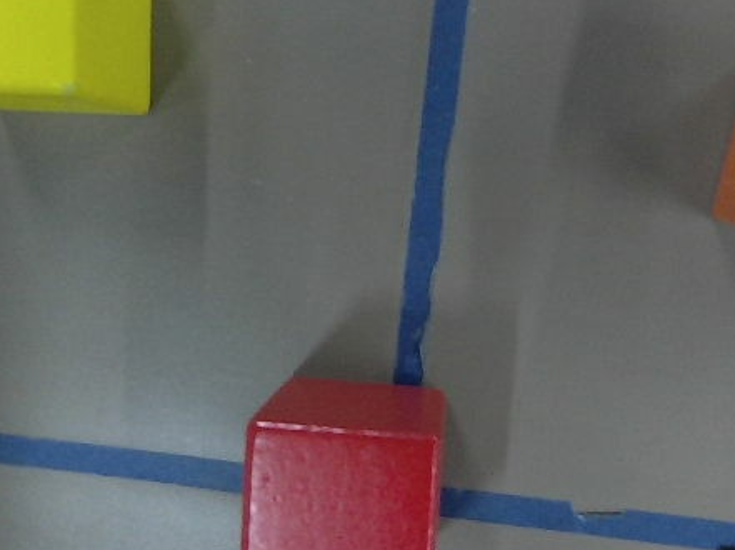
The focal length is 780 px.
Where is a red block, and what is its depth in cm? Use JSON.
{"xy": [344, 455], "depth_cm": 19.3}
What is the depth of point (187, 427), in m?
0.243
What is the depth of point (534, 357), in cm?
23.5
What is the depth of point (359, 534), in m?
0.194
